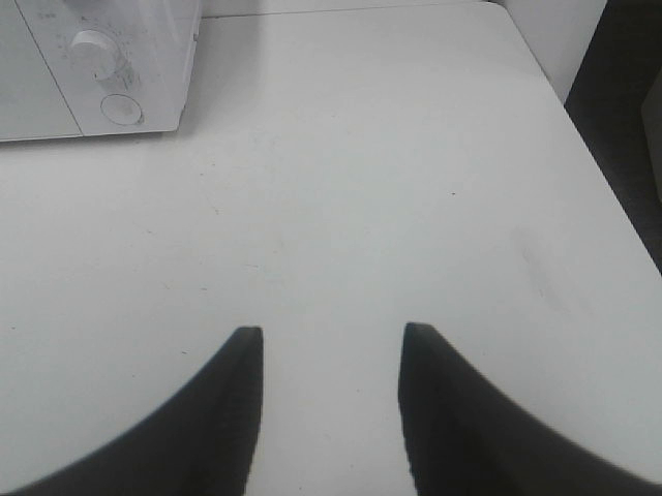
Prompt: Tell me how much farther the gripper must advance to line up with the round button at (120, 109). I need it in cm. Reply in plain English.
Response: The along-axis distance from the fingertips to the round button at (120, 109) works out to 39.8 cm.

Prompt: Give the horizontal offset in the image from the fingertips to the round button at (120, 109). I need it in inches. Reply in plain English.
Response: The horizontal offset in the image from the tool tip to the round button at (120, 109) is 7.4 in left.

